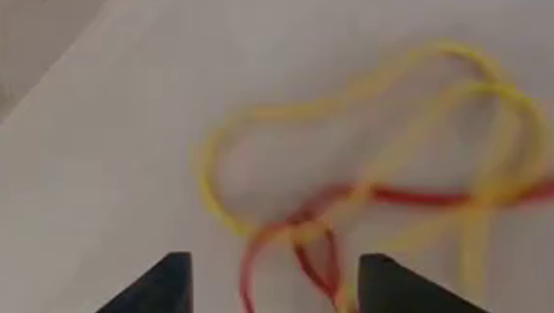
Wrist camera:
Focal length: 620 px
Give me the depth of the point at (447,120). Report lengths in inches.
roughly 6.1 in

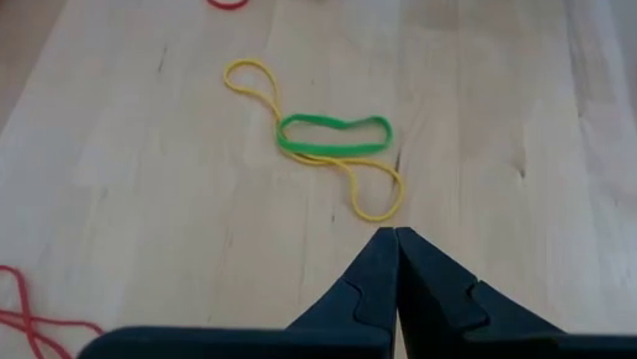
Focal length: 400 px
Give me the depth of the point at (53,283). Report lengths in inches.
roughly 8.5 in

